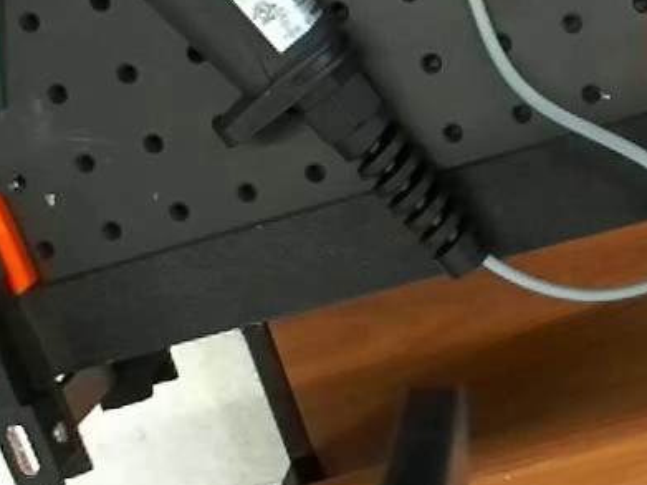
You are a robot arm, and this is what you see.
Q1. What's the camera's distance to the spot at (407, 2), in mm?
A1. The camera is 424 mm from the spot at (407, 2).

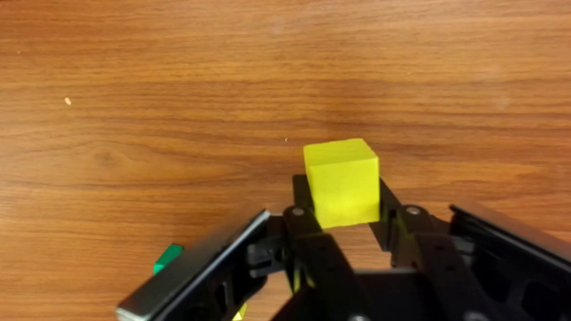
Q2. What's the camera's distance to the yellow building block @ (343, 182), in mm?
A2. The camera is 142 mm from the yellow building block @ (343, 182).

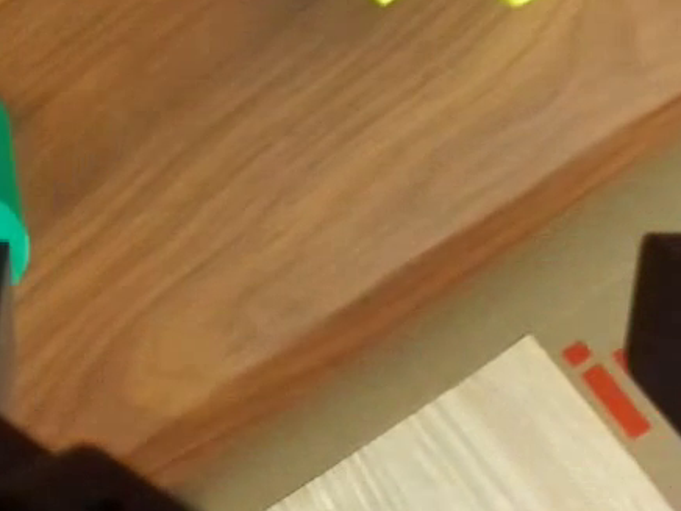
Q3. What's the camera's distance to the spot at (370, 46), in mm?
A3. The camera is 293 mm from the spot at (370, 46).

